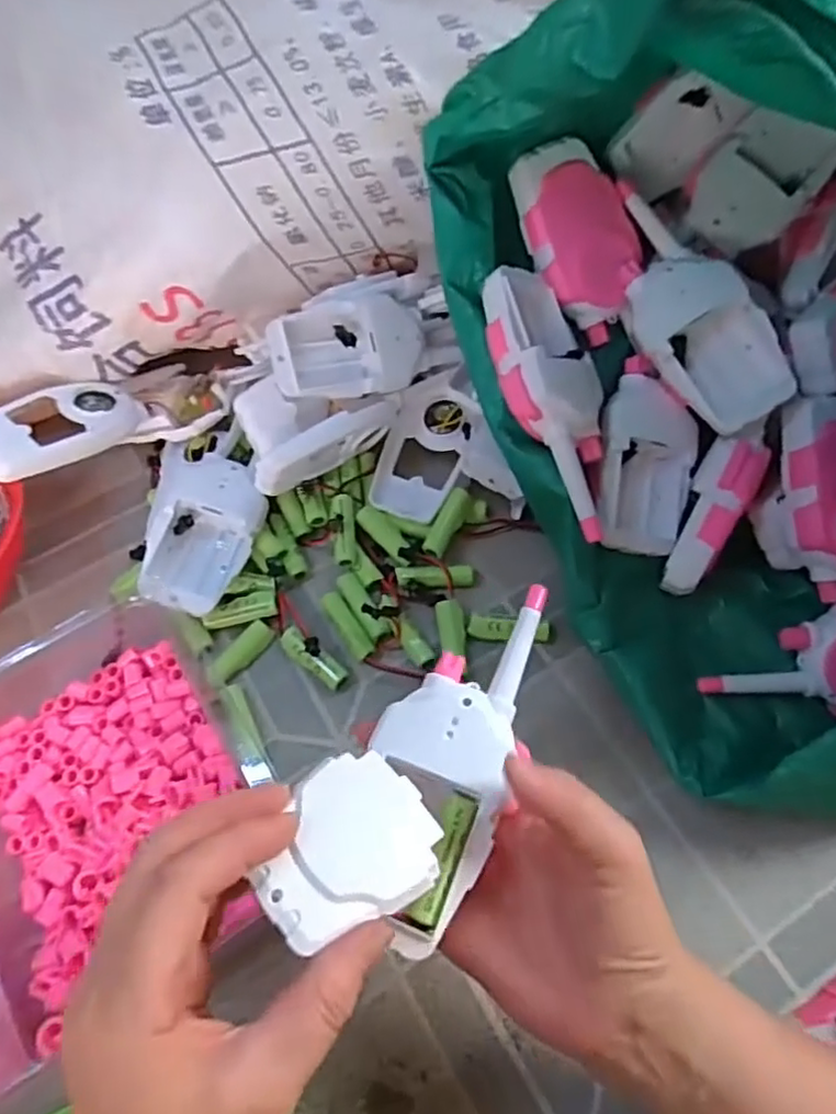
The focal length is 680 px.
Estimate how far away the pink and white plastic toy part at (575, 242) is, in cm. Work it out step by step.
Edge pixels: (518, 158), (606, 341)
Actual span ~ 12.7 cm
Span in the image = sqrt((606 - 518)**2 + (341 - 158)**2) = 203 px
Depth = focal length * actual span / span in the image = 680 * 12.7 / 203 = 42.5 cm
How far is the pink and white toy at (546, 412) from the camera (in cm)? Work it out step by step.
Edge pixels: (499, 268), (596, 542)
Actual span ~ 17.1 cm
Span in the image = sqrt((596 - 499)**2 + (542 - 268)**2) = 291 px
Depth = focal length * actual span / span in the image = 680 * 17.1 / 291 = 40.0 cm
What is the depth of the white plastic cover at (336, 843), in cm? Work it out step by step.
Edge pixels: (258, 900), (423, 802)
Actual span ~ 7.2 cm
Span in the image = sqrt((423 - 258)**2 + (900 - 802)**2) = 192 px
Depth = focal length * actual span / span in the image = 680 * 7.2 / 192 = 25.5 cm
